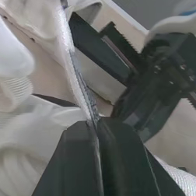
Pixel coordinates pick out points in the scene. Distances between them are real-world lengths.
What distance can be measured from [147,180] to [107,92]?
23.5cm

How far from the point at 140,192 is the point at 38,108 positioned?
90 millimetres

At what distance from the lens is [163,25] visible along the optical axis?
23.9 cm

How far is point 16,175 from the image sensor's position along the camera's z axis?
97mm

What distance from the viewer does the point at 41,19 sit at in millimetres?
296

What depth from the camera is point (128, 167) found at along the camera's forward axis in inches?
2.64

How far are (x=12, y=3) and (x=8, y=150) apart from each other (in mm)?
226

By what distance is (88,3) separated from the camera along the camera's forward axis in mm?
329

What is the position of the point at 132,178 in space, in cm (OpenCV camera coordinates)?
(0.7, 1.7, 6.5)

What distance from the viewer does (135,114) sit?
0.202 metres

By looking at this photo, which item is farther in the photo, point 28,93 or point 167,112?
point 167,112

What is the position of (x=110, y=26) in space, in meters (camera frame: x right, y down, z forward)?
(0.009, -0.054, 0.240)

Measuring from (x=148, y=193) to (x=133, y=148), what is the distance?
0.013m

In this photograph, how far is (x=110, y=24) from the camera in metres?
0.241

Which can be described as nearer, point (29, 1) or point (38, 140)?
point (38, 140)

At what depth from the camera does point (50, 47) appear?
11.83 inches
